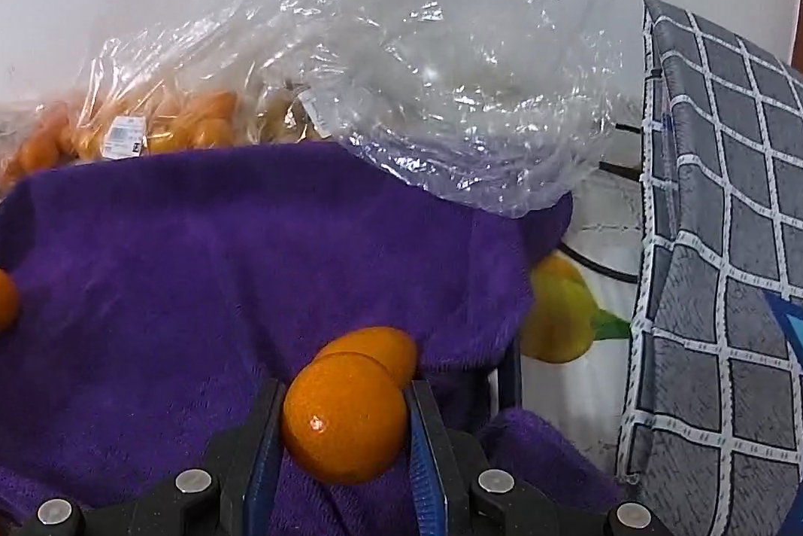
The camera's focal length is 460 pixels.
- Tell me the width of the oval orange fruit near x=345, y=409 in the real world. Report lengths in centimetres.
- Around 2.9 centimetres, I'd say.
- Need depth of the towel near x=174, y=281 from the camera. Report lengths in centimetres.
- 23.1 centimetres from the camera.
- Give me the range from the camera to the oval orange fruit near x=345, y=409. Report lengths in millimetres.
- 102 millimetres or so.
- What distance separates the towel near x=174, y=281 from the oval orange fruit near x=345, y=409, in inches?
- I get 6.3 inches.
